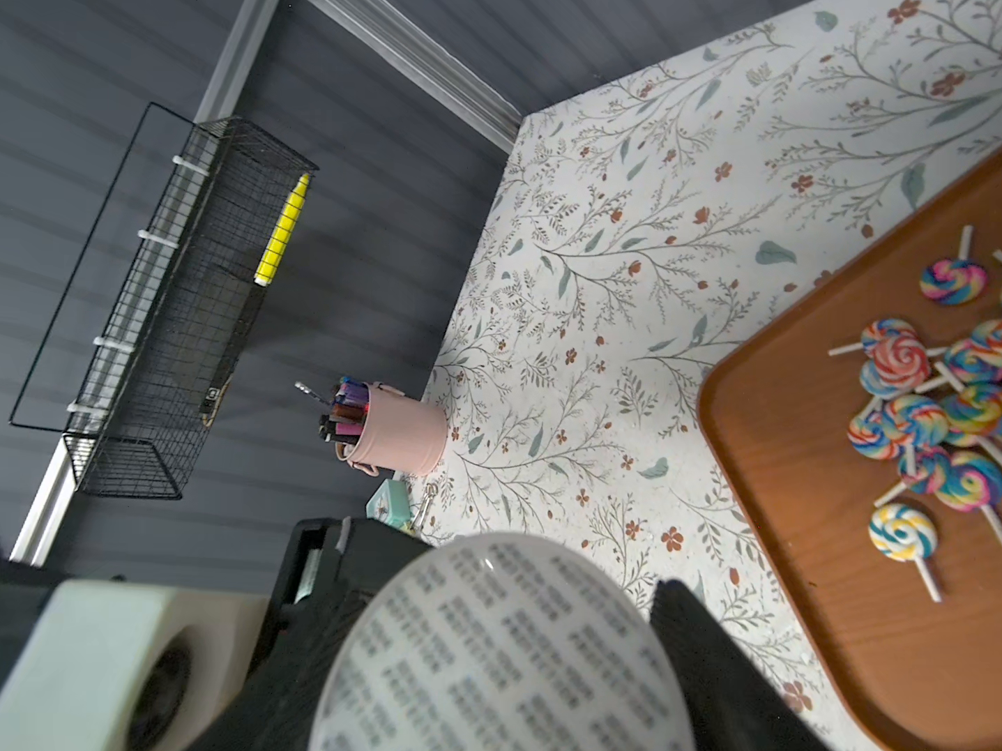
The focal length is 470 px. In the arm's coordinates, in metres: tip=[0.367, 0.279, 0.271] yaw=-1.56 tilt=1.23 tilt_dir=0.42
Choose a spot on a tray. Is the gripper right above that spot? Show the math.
Tray: at (950, 655)
Where the gripper would land: (515, 610)
Gap right in the picture ~ 0.022 m
Gap up in the picture ~ -0.002 m
Picture right, in the arm's axes = (cos(yaw), sin(yaw)) = (cos(-1.56), sin(-1.56)) = (0.011, -1.000)
Picture up, in the arm's axes = (-sin(yaw), cos(yaw)) = (1.000, 0.011)
Move = gap right * picture right + gap up * picture up = 0.022 * (0.011, -1.000) + (-0.002) * (1.000, 0.011) = (-0.002, -0.022) m
Target = tip + move = (0.367, 0.279) + (-0.002, -0.022) = (0.365, 0.257) m
Length of the move = sqrt((-0.002)**2 + (-0.022)**2) = 0.022 m
Lined up (within 0.02 m)? 0.022 >= 0.02, so no
